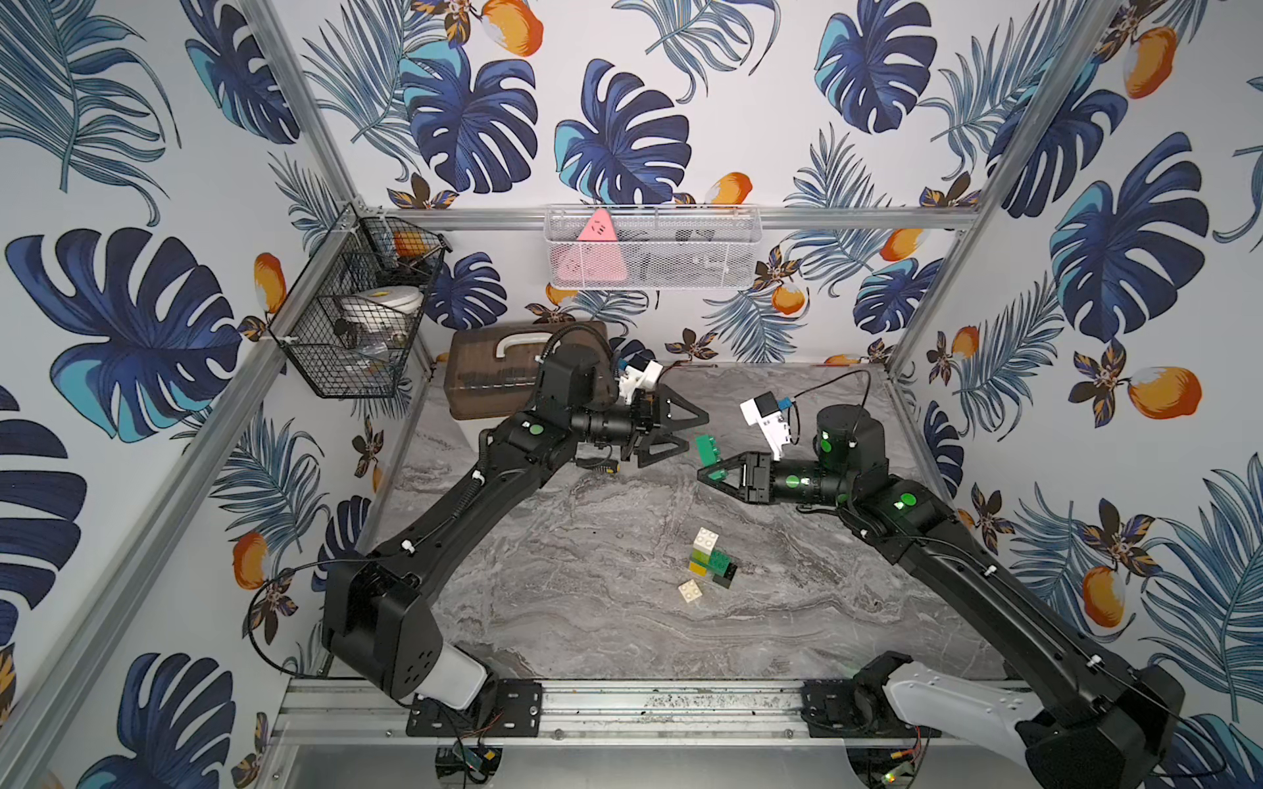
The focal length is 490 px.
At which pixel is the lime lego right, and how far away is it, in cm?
(719, 561), 85.4 cm
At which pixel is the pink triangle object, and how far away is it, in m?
(596, 251), 0.934 m
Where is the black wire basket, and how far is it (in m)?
(353, 319), 0.821 m
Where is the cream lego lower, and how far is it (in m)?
(690, 591), 0.860 m
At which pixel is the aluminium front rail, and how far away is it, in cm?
(576, 713), 77.1 cm
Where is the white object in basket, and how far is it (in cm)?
(391, 306), 81.3 cm
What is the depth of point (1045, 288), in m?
0.809
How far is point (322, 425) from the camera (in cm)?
79.1
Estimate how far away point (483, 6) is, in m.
0.712
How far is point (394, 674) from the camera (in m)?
0.430
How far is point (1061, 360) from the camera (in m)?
0.782
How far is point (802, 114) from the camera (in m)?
0.823
